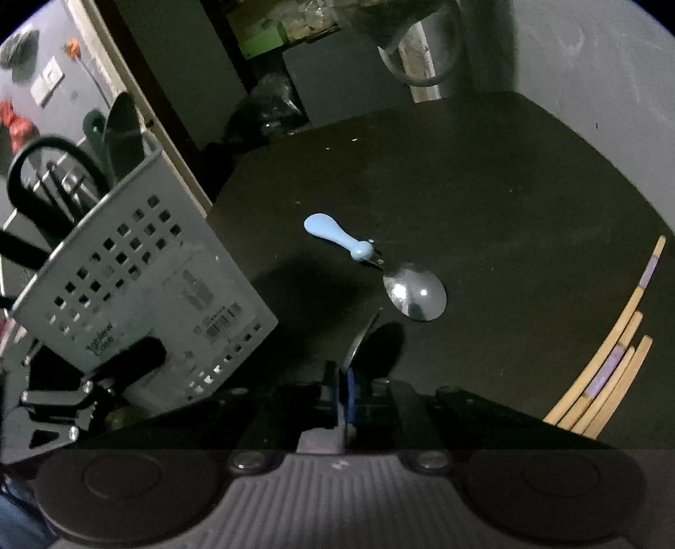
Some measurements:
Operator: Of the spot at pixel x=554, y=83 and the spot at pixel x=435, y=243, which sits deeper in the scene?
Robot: The spot at pixel x=554, y=83
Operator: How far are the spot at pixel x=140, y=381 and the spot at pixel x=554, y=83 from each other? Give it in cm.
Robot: 50.1 cm
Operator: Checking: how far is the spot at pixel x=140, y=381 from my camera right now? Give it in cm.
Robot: 14.7 cm
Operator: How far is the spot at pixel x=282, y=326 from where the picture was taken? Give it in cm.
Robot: 21.1 cm
